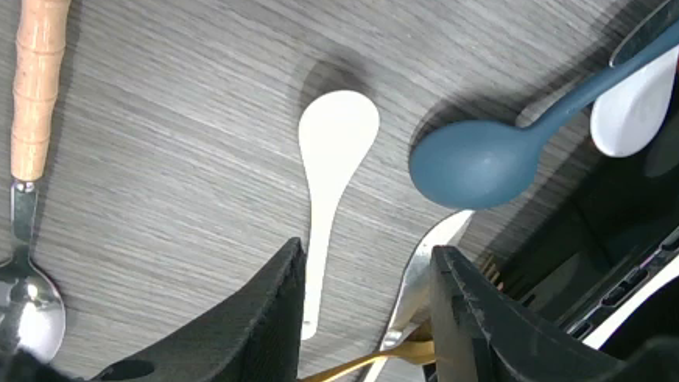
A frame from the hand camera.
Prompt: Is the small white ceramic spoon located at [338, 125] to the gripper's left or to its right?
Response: left

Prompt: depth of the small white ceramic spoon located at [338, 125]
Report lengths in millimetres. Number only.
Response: 192

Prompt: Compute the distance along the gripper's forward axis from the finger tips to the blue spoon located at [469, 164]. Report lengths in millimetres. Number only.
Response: 54

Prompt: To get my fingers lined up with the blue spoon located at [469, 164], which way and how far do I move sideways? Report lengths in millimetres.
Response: right 32

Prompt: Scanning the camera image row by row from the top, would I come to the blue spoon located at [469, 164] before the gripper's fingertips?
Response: yes

